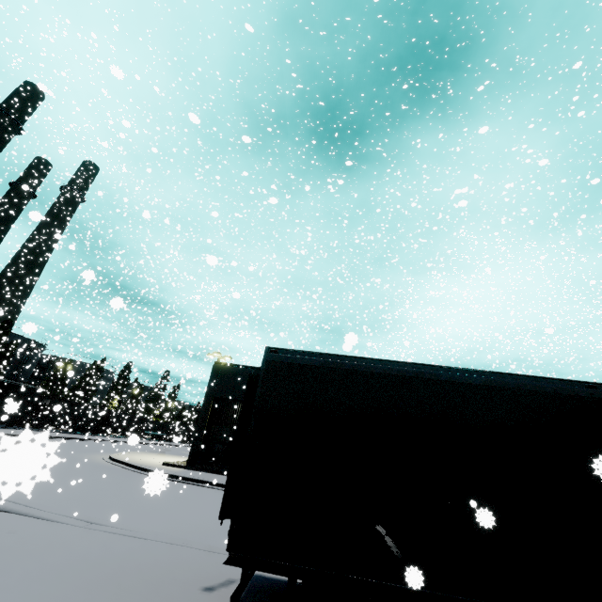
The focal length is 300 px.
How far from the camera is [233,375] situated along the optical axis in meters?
24.6

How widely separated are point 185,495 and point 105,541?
8.61m

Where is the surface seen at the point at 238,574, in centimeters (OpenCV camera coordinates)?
(-119, 519, 572)

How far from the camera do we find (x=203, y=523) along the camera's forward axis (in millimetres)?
9773

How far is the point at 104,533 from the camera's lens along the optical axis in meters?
6.70

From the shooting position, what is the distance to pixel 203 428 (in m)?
22.7

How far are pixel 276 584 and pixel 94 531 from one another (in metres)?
4.33

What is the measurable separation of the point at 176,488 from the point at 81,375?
68.1 meters

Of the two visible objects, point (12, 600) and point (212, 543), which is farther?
point (212, 543)

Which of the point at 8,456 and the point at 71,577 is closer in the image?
the point at 8,456

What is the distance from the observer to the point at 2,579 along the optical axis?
4320 millimetres

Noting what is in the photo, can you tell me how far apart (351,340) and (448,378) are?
1998mm

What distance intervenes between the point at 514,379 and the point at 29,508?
11.4 m

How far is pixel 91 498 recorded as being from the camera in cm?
1078

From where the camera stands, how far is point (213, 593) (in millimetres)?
4855

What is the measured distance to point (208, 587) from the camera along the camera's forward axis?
503cm

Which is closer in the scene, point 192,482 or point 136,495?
point 136,495

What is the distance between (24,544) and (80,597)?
2.51 m

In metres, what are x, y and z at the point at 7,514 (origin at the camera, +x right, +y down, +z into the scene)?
(-6.76, 4.94, 6.95)

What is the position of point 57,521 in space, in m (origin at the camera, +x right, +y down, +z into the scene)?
(-5.64, 5.12, 6.98)

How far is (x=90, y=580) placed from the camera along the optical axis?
466 centimetres

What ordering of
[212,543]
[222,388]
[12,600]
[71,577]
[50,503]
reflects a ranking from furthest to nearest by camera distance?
1. [222,388]
2. [50,503]
3. [212,543]
4. [71,577]
5. [12,600]

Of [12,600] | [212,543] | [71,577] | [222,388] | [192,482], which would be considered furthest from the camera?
[222,388]
